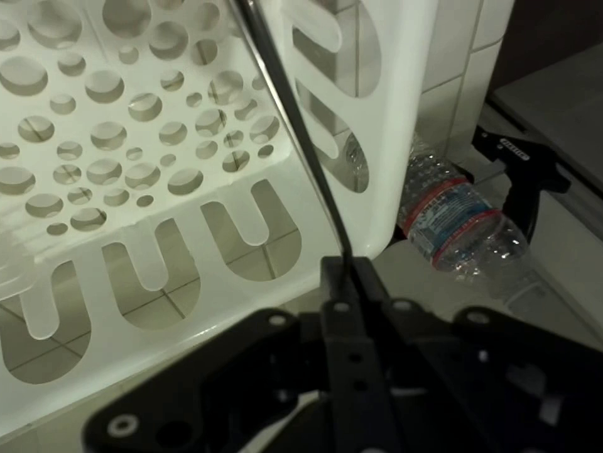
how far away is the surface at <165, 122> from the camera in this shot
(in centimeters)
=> 29.7 centimeters
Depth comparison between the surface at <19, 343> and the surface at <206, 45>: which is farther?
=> The surface at <19, 343>
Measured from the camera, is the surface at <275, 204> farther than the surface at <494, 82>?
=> No
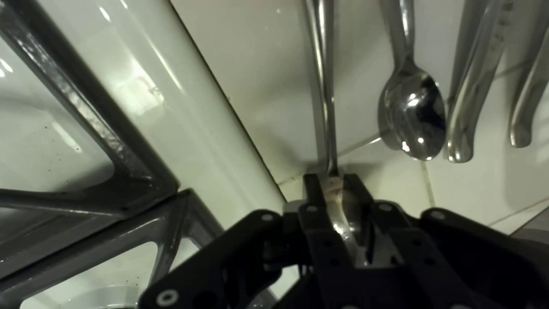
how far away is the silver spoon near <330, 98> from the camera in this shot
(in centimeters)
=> 15.3 centimeters
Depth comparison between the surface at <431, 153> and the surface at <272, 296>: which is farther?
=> The surface at <272, 296>
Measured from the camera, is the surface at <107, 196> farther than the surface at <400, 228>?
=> Yes
